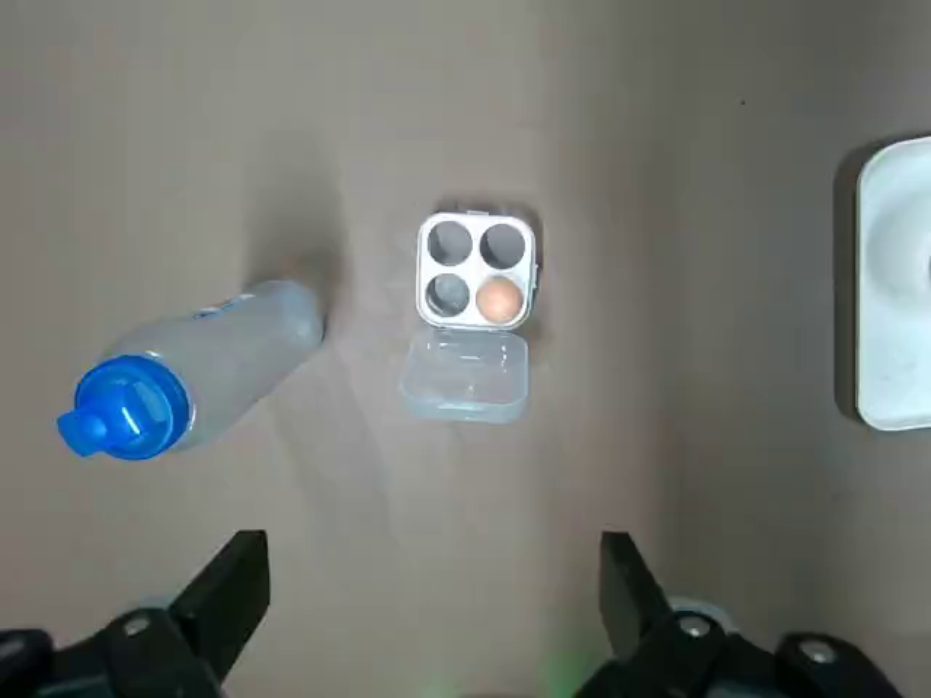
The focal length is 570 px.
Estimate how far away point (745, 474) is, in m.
0.57
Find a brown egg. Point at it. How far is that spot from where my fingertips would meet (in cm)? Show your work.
Where the fingertips would meet: at (438, 540), depth ≈ 15.6 cm
Brown egg: at (499, 298), depth ≈ 49.6 cm
Forward = object depth − fingertip depth = 49.6 − 15.6 = 34.0 cm
Right of the fingertips ≈ 3.6 cm
Down from the fingertips ≈ -10.2 cm
Distance = √(forward² + right² + down²) = √(34.0² + 3.6² + (-10.2)²) = 35.7 cm
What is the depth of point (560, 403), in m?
0.57
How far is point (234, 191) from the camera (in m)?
0.53
